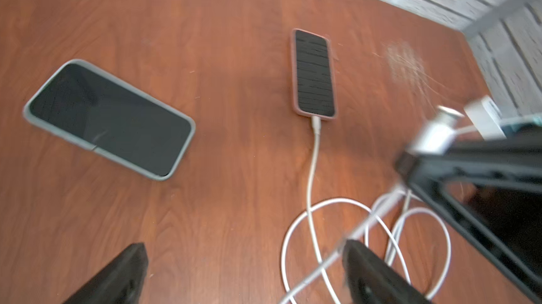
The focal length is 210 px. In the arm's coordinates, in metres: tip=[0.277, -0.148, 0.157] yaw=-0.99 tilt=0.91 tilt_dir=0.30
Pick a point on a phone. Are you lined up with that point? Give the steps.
Phone: pixel (89, 107)
Where the gripper would land if it went straight down: (202, 233)
Gap right in the image ≈ -0.125 m
Gap up in the image ≈ 0.113 m
Image right, in the arm's axes = (cos(yaw), sin(yaw)) = (cos(-0.99), sin(-0.99)) = (0.549, -0.836)
Image up, in the arm's axes = (-sin(yaw), cos(yaw)) = (0.836, 0.549)
Move = gap right * image right + gap up * image up = -0.125 * (0.549, -0.836) + 0.113 * (0.836, 0.549) = (0.026, 0.167) m
Target = tip + move = (0.277, -0.148) + (0.026, 0.167) = (0.303, 0.019) m
Length of the move = sqrt(0.026^2 + 0.167^2) = 0.169 m
Lined up (within 0.02 m)? 0.169 >= 0.02, so no
